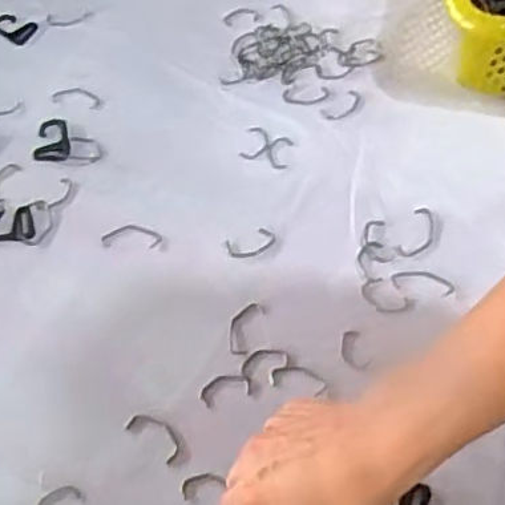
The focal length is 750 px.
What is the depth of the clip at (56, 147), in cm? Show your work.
Edges: (52, 119), (52, 161)
Physical span ≈ 3.4 cm
Span in pixels = 161 - 119 = 42 px
Distance = focal length * physical span / span in pixels = 750 * 3.4 / 42 = 60.7 cm
